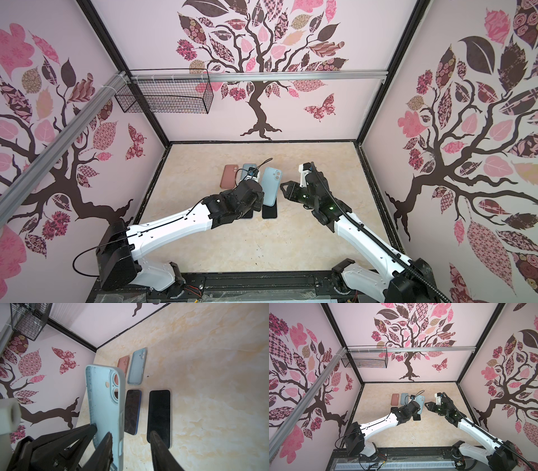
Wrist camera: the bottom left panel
Horizontally, the bare phone at pixel (159,416) is offset from the gripper to the right.
Looking through the camera, the bare phone at pixel (159,416) is about 27 cm away.
